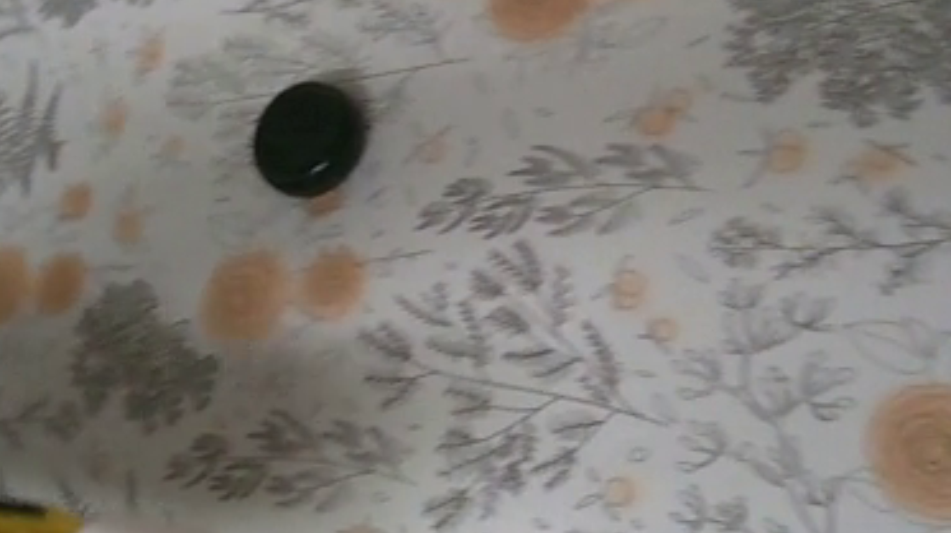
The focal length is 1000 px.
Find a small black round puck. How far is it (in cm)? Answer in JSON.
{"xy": [312, 126], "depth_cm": 39.8}
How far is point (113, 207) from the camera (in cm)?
45.7
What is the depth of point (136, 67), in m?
0.48
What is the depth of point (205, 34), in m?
0.47
